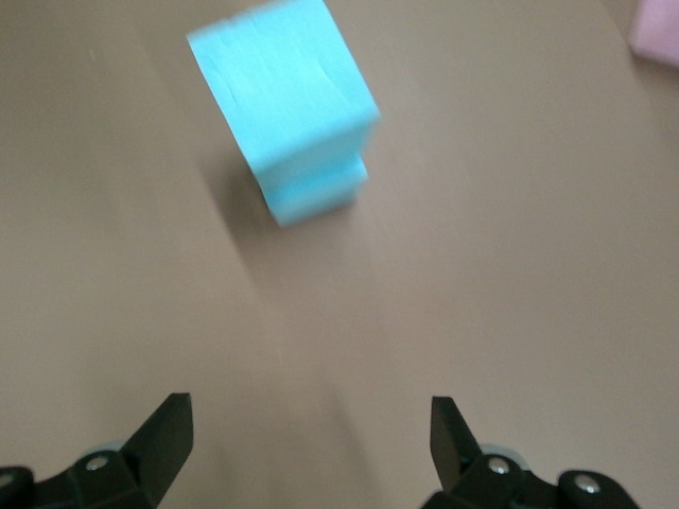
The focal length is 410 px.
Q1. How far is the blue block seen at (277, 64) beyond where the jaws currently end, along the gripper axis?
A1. 0.025 metres

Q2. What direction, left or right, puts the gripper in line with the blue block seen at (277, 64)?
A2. left

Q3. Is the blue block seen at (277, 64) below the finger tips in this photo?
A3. no

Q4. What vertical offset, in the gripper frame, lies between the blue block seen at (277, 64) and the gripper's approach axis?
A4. 0.139 metres up

